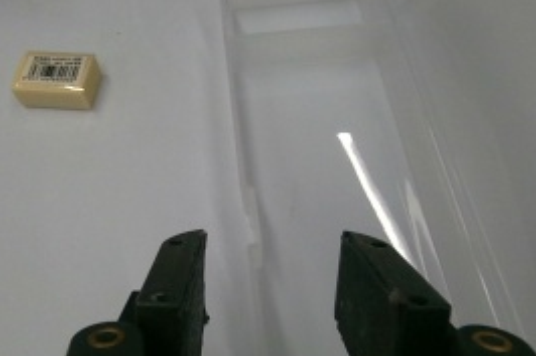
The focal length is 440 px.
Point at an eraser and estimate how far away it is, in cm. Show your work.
Location: (55, 79)
Endpoints: (15, 78), (99, 82)
Apparent size = sqrt((99 - 15)**2 + (82 - 78)**2) = 84 px
Actual size ~ 3.5 cm
Depth = focal length * actual size / apparent size = 440 * 3.5 / 84 = 18.3 cm
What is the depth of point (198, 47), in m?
0.203
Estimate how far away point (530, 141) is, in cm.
17.3
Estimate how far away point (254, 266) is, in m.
0.155
